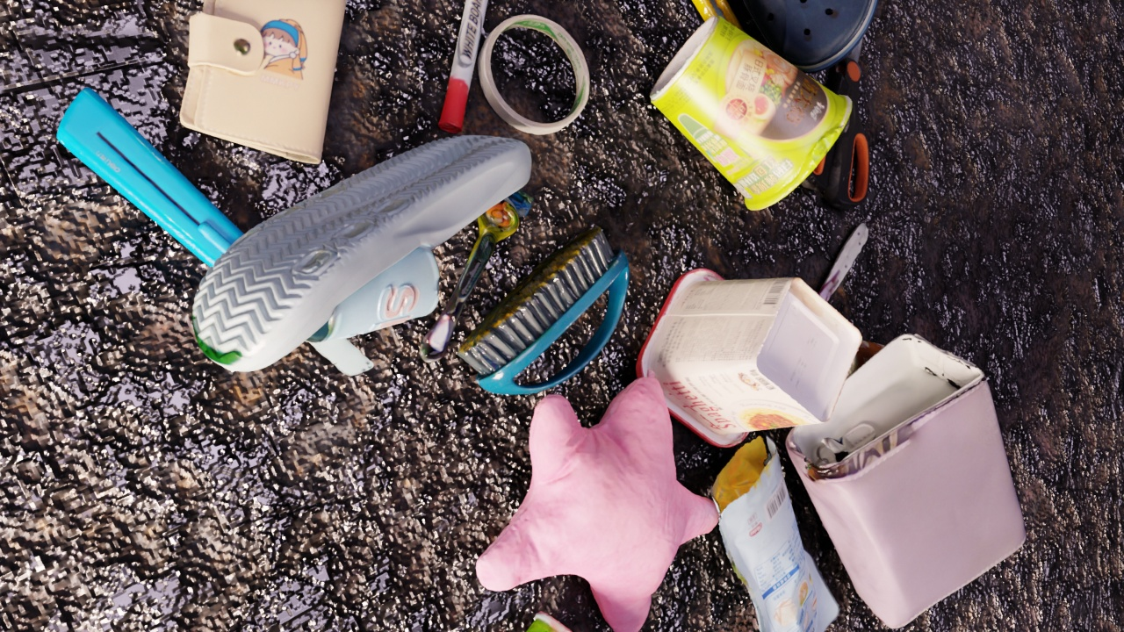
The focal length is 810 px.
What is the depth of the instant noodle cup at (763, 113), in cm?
62.5
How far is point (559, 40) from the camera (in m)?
0.582
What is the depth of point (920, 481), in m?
0.589
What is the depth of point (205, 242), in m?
0.470
